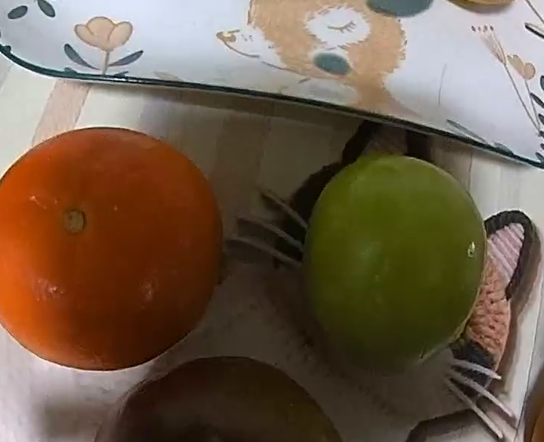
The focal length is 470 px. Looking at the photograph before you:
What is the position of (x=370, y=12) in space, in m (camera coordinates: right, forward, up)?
(0.042, 0.179, 0.089)

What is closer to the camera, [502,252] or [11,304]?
[11,304]

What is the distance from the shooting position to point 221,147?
15.8 cm

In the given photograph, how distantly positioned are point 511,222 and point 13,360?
0.19 meters

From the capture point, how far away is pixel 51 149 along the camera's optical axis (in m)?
0.10

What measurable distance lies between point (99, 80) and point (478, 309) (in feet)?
0.50

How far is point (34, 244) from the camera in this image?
0.305 feet

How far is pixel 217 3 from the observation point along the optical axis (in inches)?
6.55

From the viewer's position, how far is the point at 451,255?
10.9 cm

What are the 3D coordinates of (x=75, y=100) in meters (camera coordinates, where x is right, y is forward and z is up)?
(-0.068, 0.154, 0.047)

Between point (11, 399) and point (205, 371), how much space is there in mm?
76

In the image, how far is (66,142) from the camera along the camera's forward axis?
10.5cm

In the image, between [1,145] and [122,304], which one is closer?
[122,304]

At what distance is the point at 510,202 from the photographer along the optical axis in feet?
0.59

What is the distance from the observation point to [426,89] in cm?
17.2

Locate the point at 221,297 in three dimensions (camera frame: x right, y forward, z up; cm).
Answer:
(-1.6, 14.5, -2.4)

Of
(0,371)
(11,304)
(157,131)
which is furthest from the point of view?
(157,131)

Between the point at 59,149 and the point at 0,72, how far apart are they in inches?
3.27

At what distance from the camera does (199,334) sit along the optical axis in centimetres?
14.1

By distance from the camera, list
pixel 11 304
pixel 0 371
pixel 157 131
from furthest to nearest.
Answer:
pixel 157 131 → pixel 0 371 → pixel 11 304

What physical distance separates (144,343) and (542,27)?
0.24 m

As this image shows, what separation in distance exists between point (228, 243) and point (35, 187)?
0.07m
